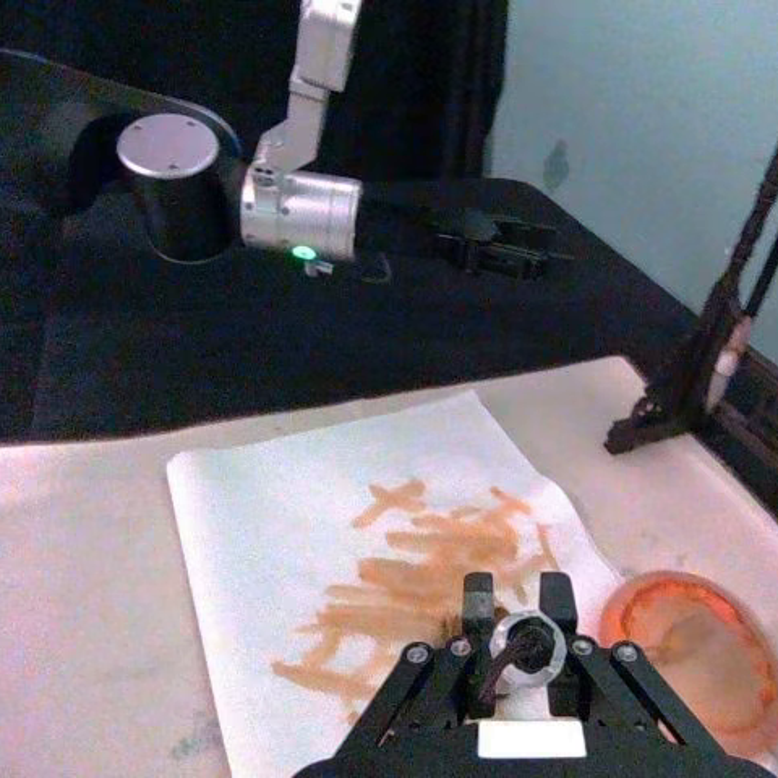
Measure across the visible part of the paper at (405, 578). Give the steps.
Actual span ~ 22.8 cm
Endpoints: (199, 622), (590, 539)
Span in the image = sqrt((590 - 199)**2 + (622 - 539)**2) = 400 px
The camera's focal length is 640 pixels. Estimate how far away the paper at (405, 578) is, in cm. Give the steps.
Depth = focal length * actual span / span in the image = 640 * 22.8 / 400 = 36.5 cm
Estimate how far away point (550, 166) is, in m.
0.891
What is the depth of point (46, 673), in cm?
30.5
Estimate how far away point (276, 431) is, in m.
0.455
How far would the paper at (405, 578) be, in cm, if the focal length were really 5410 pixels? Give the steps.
Depth = focal length * actual span / span in the image = 5410 * 22.8 / 400 = 308.4 cm
